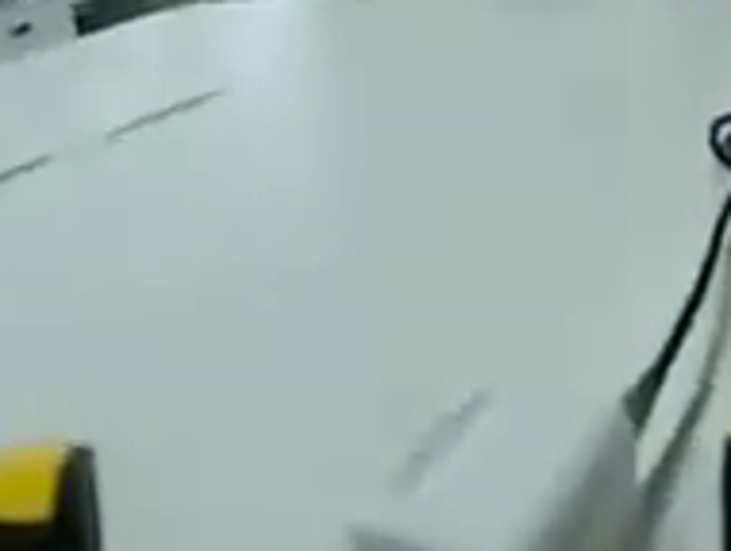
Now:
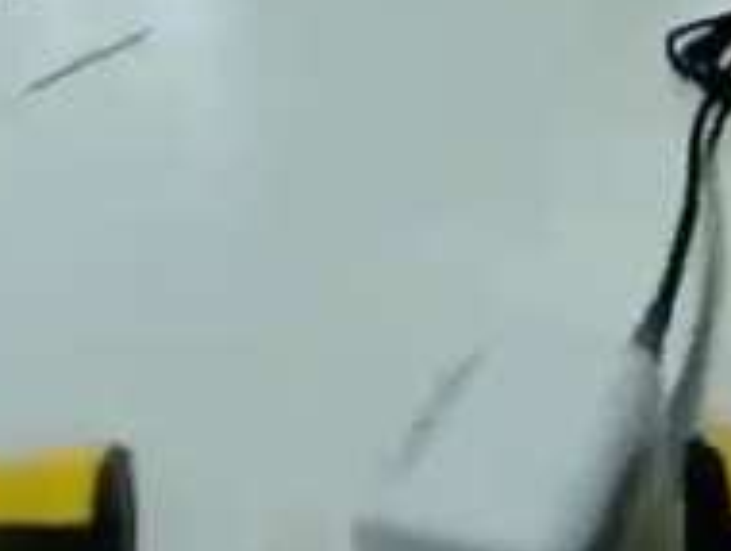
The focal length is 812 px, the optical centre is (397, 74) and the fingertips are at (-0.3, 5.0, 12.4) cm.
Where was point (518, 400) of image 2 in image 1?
[510, 433]
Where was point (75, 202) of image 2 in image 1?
[134, 248]
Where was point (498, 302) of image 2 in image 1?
[511, 360]
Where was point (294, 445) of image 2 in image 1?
[305, 472]
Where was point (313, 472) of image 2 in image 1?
[315, 498]
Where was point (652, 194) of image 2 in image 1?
[666, 271]
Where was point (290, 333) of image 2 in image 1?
[313, 377]
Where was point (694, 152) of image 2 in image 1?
[718, 234]
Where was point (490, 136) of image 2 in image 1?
[527, 213]
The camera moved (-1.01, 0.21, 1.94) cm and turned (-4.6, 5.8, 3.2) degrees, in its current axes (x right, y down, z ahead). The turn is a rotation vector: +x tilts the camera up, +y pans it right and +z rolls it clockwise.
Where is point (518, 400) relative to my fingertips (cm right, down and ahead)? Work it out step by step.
Same point in image 1: (510, 433)
Lens distortion: large, but it mostly cancels out here
Corrected for the turn = (510, 433) rotated by (4.6, -5.8, -3.2) degrees = (442, 350)
Shift in x = 442 - 518 = -76 px
Pixels from centre = 442 - 397 = 45 px
Depth = (focal length × move right - pixels from centre × move ahead) / shift = (812 × (-1.01) - 45 × 1.94) / (-76) = (-820.12 - 87.3) / (-76) = -907.42 / (-76) = 11.9 cm
Right of the camera ≈ 1.9 cm
Down from the camera ≈ 5.1 cm
Offset = (right, down, depth) - fingertips = (1.9, 5.1, 11.9) - (-0.3, 5.0, 12.4) = (2.2, 0.1, -0.5) cm
Between the fingers? maybe
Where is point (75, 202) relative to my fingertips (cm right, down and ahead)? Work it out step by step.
Same point in image 1: (134, 248)
Lens distortion: too large to triangulate
Estimated depth ≈ 31.4 cm
Right of the camera ≈ -13.3 cm
Down from the camera ≈ 5.3 cm
Offset = (right, down, depth) - fingertips = (-13.3, 5.3, 31.4) - (-0.3, 5.0, 12.4) = (-13.0, 0.3, 19.0) cm
Between the fingers? no
